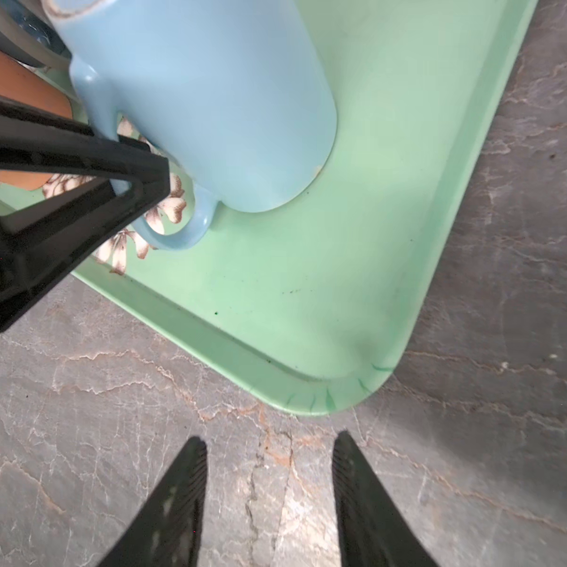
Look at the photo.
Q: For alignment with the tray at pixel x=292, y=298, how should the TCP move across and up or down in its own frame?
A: Right: 0.015 metres / up: 0.003 metres.
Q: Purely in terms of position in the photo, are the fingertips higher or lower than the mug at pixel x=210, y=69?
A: Lower.
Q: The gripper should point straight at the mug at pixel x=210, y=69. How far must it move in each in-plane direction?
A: Left: 0.016 metres / up: 0.095 metres.
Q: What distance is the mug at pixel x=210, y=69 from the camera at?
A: 0.101 metres.
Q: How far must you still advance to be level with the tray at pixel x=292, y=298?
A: 0.077 metres.
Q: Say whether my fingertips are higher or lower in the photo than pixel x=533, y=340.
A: Lower.
